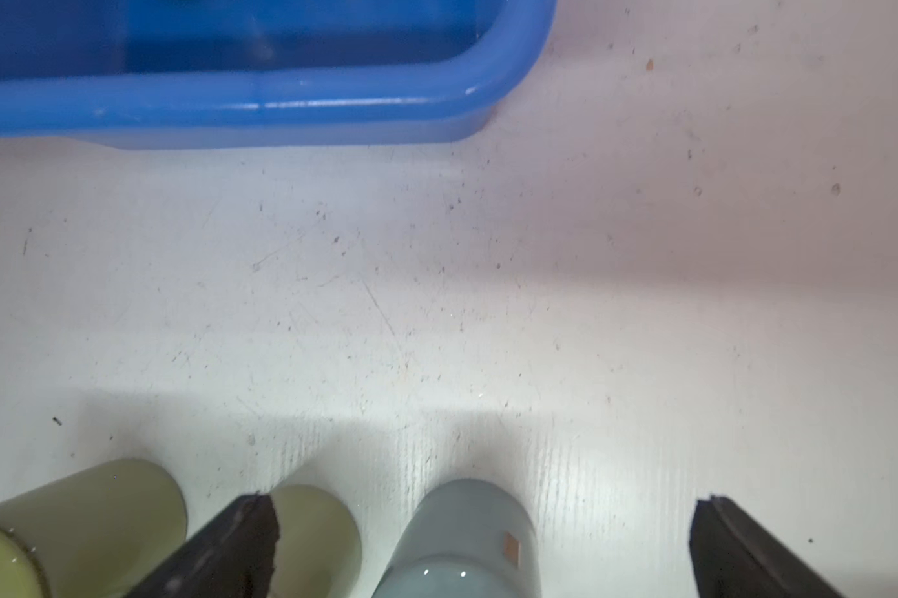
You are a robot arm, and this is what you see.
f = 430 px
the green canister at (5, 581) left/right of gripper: Left.
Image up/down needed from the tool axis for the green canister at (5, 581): Down.
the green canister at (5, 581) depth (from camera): 18.1 centimeters.
